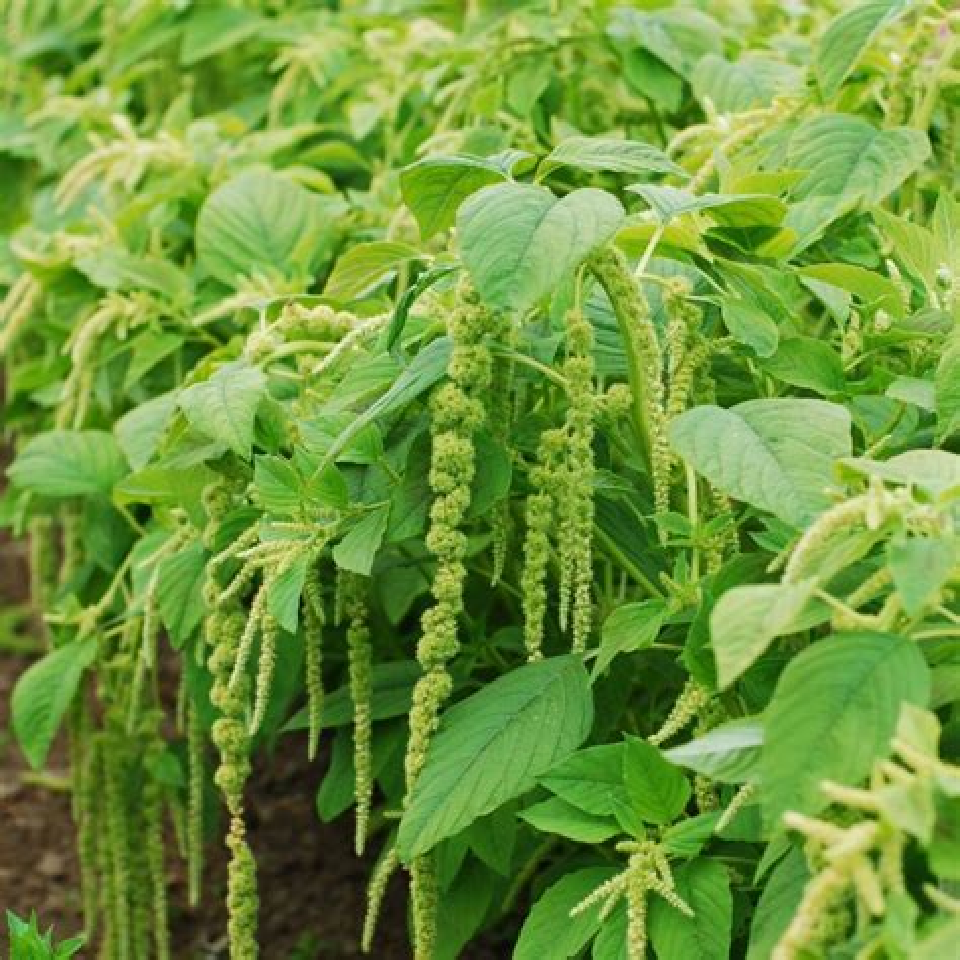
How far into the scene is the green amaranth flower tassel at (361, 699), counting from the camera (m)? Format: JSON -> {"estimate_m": 1.82}
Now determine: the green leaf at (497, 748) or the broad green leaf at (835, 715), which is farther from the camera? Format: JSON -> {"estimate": "green leaf"}
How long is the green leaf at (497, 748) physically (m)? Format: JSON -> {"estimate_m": 0.16}
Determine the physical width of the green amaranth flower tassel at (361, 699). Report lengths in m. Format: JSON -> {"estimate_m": 0.01}
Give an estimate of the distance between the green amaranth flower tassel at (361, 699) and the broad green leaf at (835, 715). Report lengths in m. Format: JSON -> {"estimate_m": 0.46}
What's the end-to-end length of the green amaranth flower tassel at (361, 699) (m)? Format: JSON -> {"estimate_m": 0.19}
